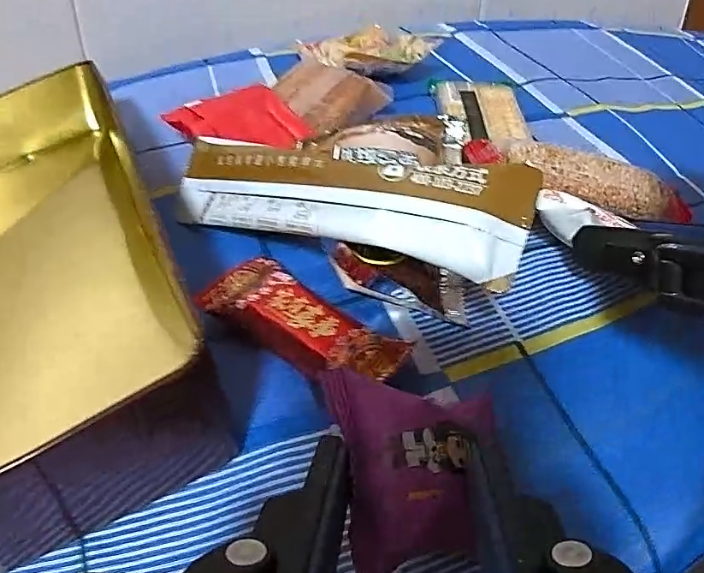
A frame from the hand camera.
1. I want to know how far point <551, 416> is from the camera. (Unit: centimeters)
I'd say 17 centimeters.
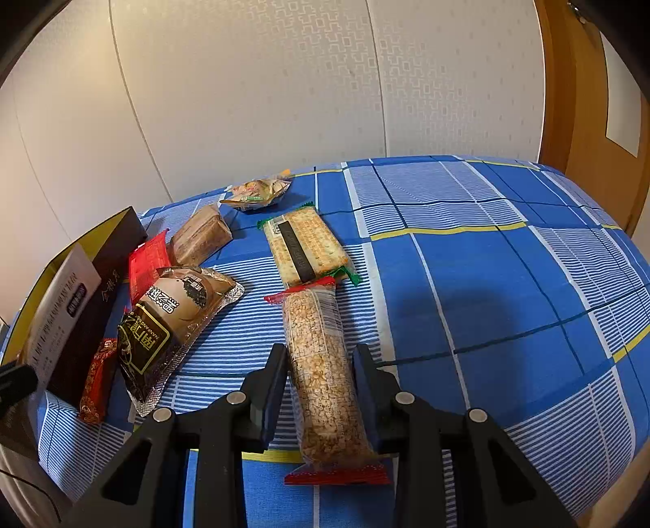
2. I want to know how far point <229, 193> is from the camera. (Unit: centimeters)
I'd say 32 centimeters.
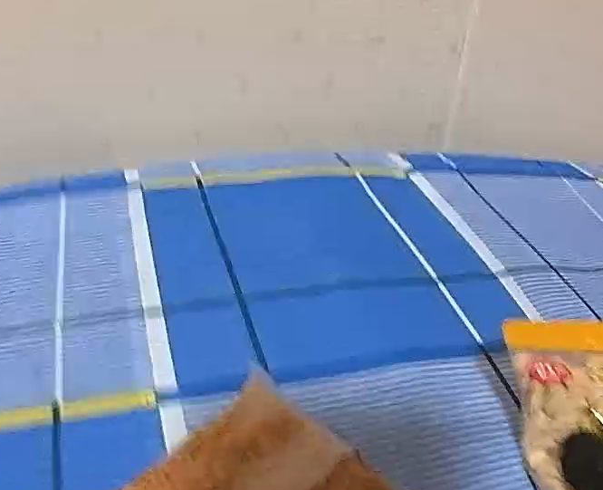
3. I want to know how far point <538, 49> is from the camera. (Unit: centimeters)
I'd say 42 centimeters.
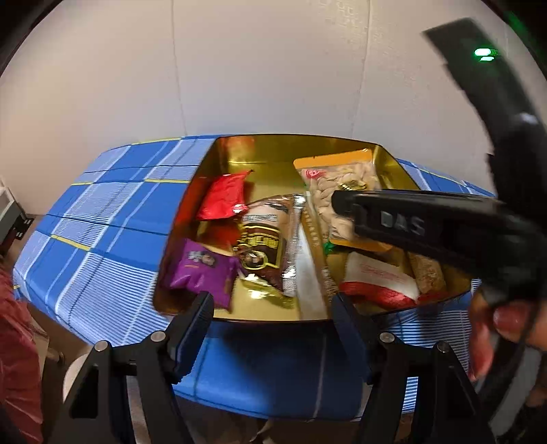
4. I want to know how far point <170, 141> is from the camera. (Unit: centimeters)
I'd say 42 centimeters.
